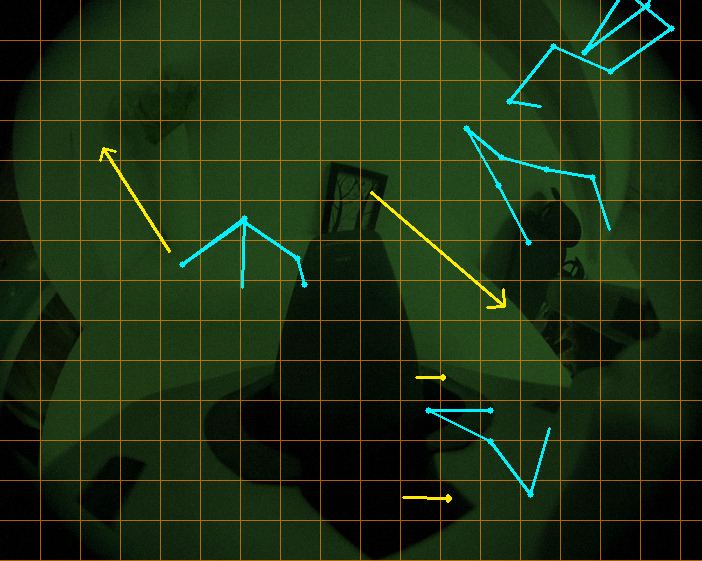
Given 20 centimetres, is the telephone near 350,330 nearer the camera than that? Yes.
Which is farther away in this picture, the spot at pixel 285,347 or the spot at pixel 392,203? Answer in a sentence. The spot at pixel 392,203 lies farther out.
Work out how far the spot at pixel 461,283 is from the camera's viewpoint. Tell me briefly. Estimated at 33.4 centimetres.
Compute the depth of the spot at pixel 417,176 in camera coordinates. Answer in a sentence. I'd estimate 30.7 centimetres.
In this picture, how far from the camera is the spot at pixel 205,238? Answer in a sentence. That's 24.0 centimetres.
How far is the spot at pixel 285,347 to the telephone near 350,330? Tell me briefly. About 3.4 centimetres apart.
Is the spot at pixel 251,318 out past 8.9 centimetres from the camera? Yes.
